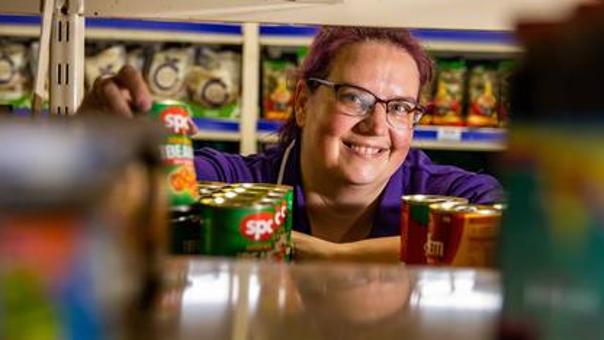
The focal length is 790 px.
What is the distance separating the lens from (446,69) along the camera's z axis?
3494 mm

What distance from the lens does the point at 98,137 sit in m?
0.54

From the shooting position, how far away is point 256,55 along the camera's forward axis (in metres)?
3.58

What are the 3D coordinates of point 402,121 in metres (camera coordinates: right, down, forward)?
(0.32, -0.16, 2.50)

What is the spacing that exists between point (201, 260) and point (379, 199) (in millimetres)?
1611

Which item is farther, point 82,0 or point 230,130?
point 230,130

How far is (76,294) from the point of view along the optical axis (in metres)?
0.51

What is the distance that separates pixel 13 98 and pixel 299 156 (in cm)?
147

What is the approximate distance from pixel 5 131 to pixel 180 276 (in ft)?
1.75

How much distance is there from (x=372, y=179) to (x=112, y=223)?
199cm

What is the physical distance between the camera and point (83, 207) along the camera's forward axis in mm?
494

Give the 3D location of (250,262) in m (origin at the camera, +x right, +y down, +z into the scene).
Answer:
(-0.07, 0.13, 1.13)

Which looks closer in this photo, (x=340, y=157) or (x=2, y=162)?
(x=2, y=162)

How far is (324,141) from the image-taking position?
253 cm

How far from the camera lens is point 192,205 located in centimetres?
114

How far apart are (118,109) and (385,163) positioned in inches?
55.7

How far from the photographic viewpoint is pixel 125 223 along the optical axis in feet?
2.31

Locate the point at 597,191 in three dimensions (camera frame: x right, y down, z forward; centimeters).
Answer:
(17, 1, 45)

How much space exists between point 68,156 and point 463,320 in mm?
549

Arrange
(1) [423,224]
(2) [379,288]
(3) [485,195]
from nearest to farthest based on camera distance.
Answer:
(2) [379,288] → (1) [423,224] → (3) [485,195]

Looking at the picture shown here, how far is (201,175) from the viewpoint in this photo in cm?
256

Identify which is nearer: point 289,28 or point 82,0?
point 82,0

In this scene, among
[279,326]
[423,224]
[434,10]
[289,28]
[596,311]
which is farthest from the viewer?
[289,28]
